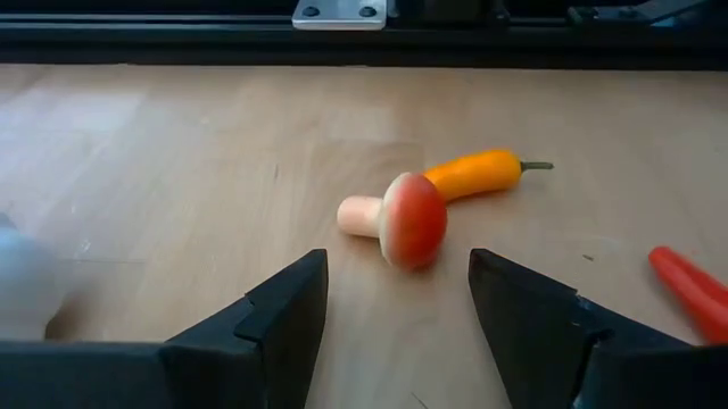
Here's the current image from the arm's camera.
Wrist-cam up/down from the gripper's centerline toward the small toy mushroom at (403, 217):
up
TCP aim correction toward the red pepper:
8.5cm right, 0.3cm down
